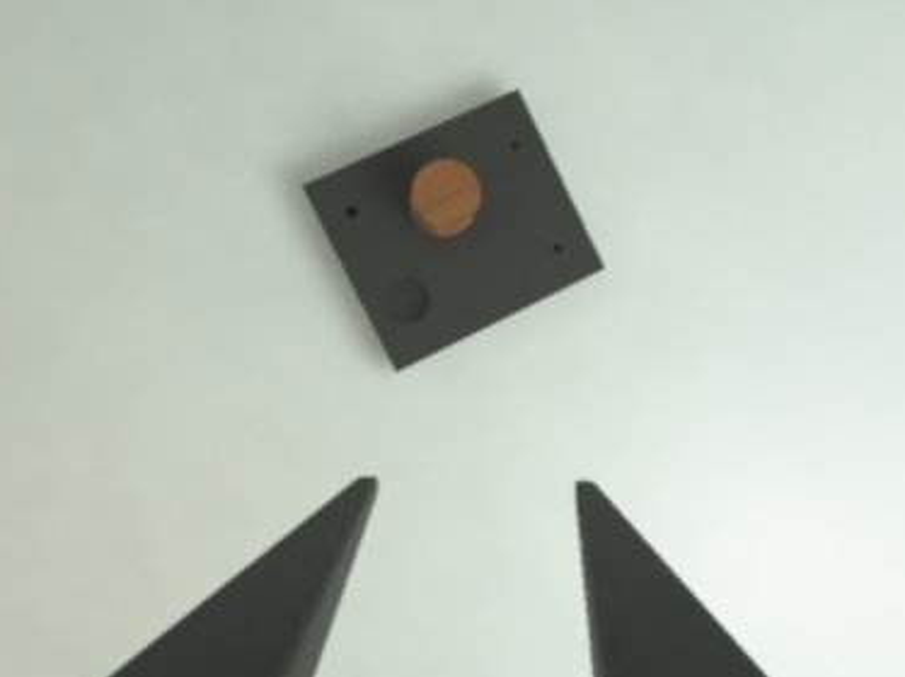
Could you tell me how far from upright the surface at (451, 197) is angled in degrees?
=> 90
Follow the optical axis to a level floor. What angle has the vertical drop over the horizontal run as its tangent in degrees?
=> 85
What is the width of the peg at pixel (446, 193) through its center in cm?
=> 3.4
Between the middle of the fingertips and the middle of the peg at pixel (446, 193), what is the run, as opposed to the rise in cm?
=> 10.9
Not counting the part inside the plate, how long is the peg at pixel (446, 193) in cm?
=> 2.6
